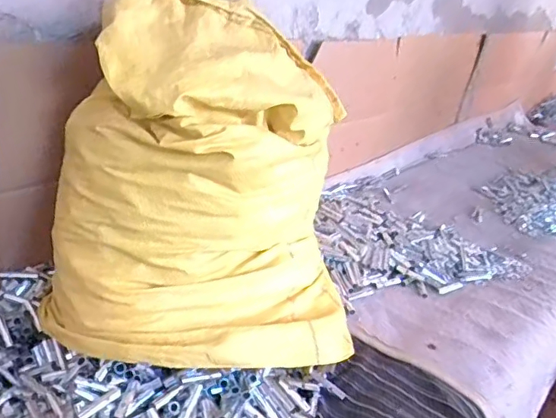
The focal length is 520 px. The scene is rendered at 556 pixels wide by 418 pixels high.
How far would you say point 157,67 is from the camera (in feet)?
1.49

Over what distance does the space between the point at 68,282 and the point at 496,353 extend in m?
0.53

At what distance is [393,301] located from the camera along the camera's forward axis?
0.75 metres

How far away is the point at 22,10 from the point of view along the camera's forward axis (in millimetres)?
524

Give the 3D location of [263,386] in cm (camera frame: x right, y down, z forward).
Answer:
(-1.6, 18.7, 53.6)

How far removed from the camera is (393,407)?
554mm

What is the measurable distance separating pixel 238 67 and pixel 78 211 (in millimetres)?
206

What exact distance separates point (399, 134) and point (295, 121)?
0.74 metres

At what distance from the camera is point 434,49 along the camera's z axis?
1.16 metres

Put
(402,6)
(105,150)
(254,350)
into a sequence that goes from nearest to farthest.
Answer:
1. (105,150)
2. (254,350)
3. (402,6)

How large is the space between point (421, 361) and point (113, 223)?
0.40m

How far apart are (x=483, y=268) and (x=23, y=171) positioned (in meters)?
0.70

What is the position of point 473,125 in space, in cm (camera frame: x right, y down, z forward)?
(53.2, -22.4, 145.1)

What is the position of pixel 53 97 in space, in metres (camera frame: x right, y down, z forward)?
(-0.250, -0.123, 0.581)

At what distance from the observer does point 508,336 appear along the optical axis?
2.319ft

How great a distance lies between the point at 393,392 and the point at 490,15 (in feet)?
3.42

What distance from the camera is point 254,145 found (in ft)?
1.59

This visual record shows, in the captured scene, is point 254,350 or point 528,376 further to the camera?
point 528,376

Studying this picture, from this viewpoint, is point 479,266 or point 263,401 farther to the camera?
point 479,266

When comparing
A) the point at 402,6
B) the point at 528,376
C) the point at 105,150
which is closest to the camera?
the point at 105,150

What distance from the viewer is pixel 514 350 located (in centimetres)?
68.8

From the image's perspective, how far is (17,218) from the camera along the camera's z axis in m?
0.59

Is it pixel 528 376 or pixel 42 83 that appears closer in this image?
pixel 42 83
